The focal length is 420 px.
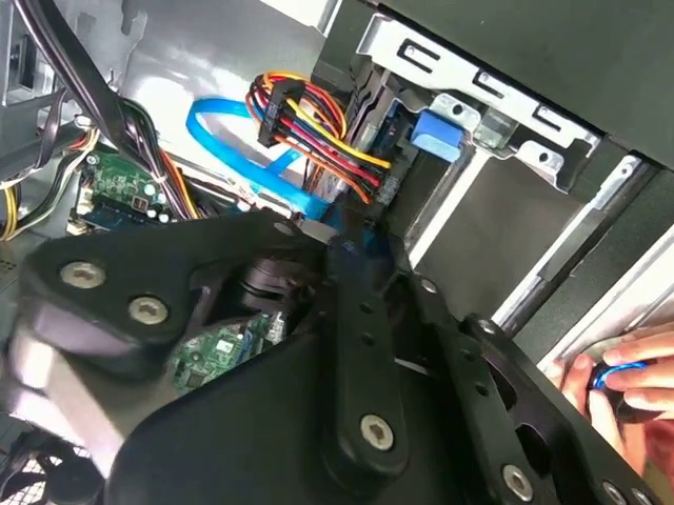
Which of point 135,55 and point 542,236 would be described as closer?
point 542,236

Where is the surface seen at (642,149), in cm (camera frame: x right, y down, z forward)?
(9.5, -3.1, 12.8)

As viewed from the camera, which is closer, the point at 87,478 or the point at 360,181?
the point at 360,181

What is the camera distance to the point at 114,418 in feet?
0.200

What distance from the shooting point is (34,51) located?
10.02 inches

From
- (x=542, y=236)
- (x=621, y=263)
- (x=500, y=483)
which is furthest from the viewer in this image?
(x=542, y=236)

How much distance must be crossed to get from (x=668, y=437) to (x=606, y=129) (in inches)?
24.66

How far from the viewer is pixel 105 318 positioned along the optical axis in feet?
0.206

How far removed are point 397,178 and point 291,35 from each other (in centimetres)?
17.1

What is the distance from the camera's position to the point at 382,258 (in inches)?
5.35

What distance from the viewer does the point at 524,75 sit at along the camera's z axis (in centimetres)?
11.8

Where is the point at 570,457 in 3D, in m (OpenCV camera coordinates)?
(0.047, 0.041, 0.083)

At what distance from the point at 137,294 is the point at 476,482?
6.2 centimetres

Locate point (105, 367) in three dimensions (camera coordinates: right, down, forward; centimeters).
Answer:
(-3.6, 1.8, 6.5)

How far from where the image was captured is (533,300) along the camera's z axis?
16.0 cm

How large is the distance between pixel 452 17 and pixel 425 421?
101mm

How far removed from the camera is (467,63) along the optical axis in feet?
0.392

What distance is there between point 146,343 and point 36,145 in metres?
0.216

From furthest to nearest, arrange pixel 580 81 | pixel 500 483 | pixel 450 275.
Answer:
pixel 450 275
pixel 580 81
pixel 500 483

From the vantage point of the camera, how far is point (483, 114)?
0.138m

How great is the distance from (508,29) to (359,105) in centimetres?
9.9

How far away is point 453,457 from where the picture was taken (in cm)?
7.2

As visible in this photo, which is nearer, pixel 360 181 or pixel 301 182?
pixel 360 181
